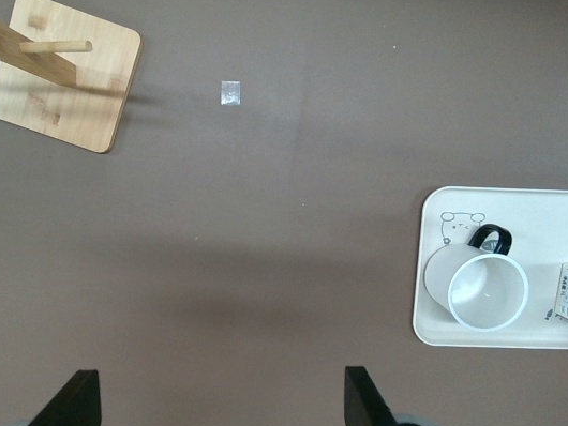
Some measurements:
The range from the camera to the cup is 56.2 centimeters.
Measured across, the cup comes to 9.6 centimeters.
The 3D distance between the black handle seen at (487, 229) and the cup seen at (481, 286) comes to 8.7 centimeters.
